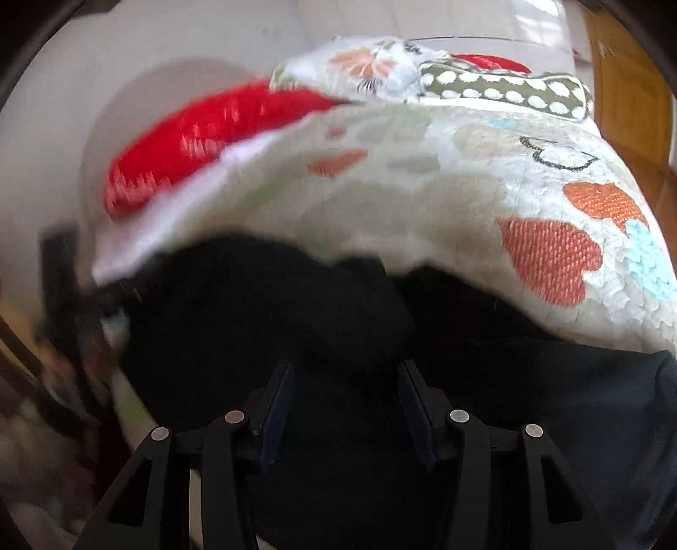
[INFO] farther from viewpoint the surface at (430,309) vs the surface at (281,411): surface at (430,309)
[INFO] depth at the surface at (516,289) (cm): 14
[INFO] depth separation the surface at (173,447) to the surface at (361,174) (cm): 24
[INFO] camera depth of the surface at (509,405) (cm): 11
[INFO] range the surface at (361,174) to the surface at (281,411) (cm): 29
[INFO] viewer distance to the surface at (471,361) (cm): 13
[INFO] the surface at (430,309) / the surface at (509,405) distance (cm): 8
